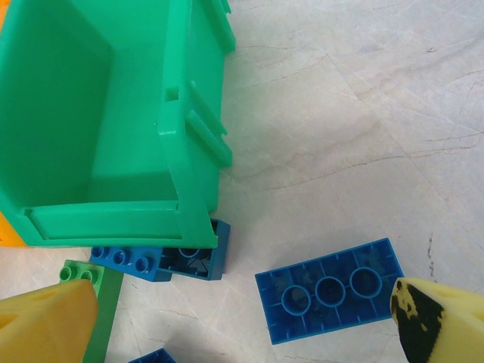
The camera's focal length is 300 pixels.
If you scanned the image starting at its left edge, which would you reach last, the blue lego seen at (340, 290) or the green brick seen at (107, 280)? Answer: the blue lego
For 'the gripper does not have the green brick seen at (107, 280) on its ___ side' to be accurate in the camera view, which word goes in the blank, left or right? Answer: right
